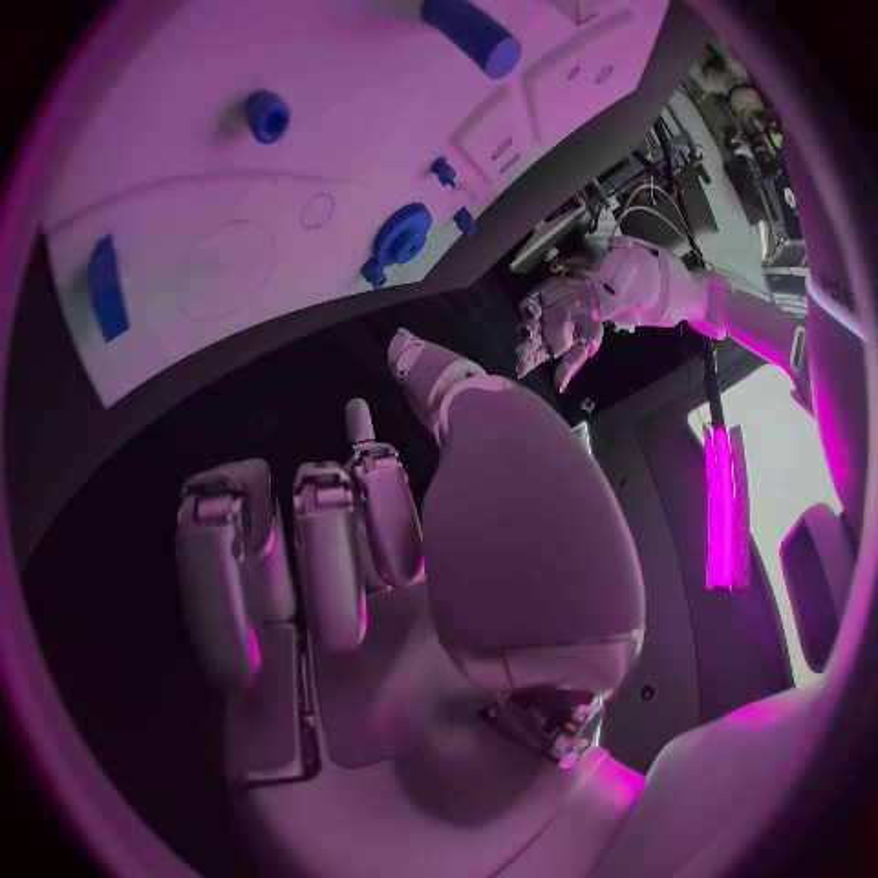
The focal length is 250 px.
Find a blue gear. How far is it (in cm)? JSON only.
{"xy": [399, 236], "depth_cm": 19.0}
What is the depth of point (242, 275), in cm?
10.8
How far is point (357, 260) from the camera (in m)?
0.196
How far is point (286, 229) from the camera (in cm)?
10.9
